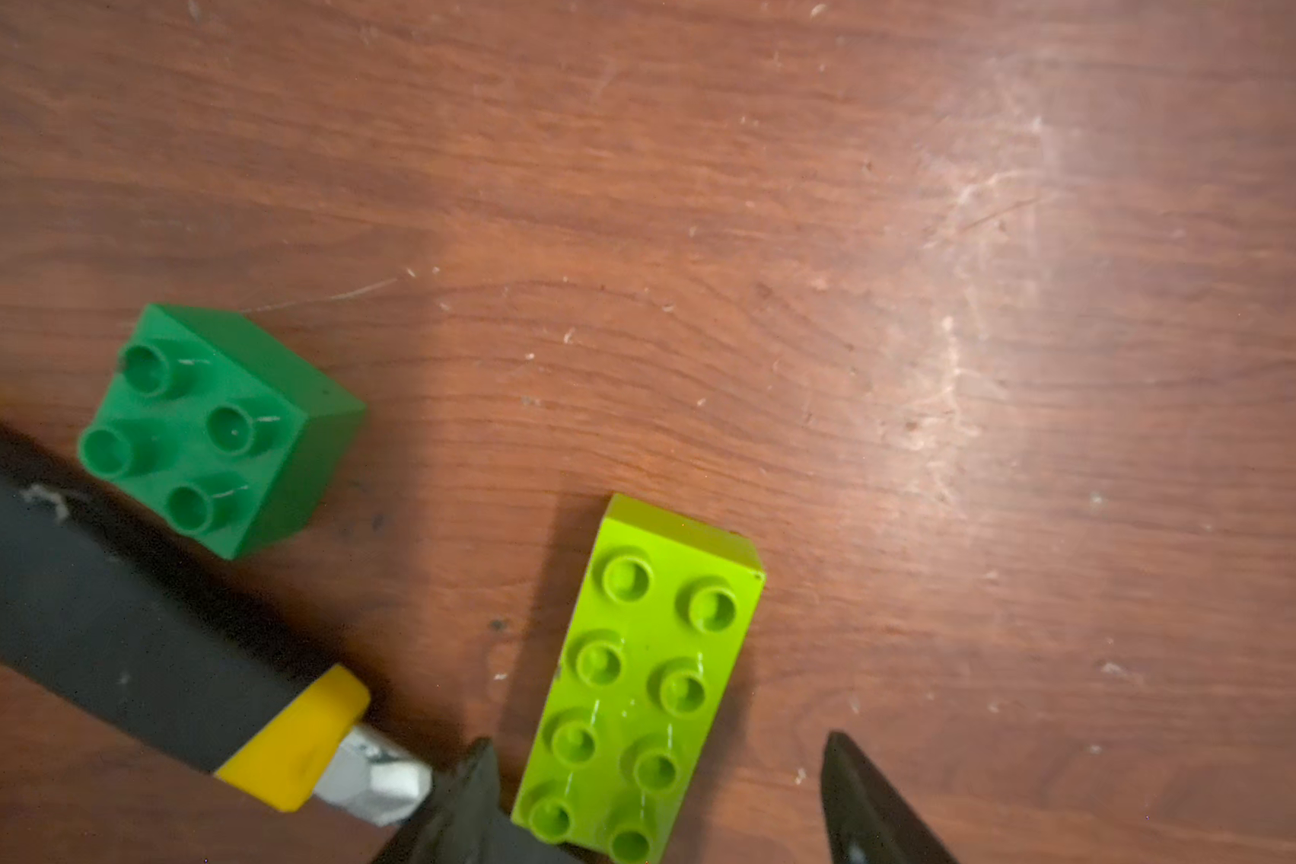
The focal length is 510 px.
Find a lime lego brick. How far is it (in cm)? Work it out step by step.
Location: (673, 575)
Opposite edges: (560, 660), (714, 713)
Size in the image = √((714 - 560)² + (713 - 660)²) = 163 px
True size ≈ 3.0 cm
Depth = focal length × true size / size in the image = 510 × 3.0 / 163 = 9.4 cm
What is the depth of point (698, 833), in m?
0.129
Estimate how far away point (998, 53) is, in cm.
9.6
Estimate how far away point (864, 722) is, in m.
0.122
